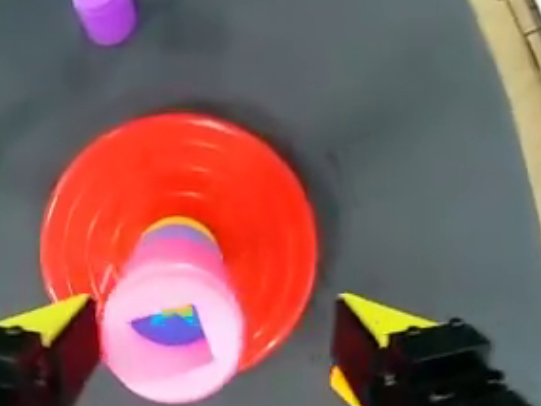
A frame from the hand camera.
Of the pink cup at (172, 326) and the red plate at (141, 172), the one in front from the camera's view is the pink cup.
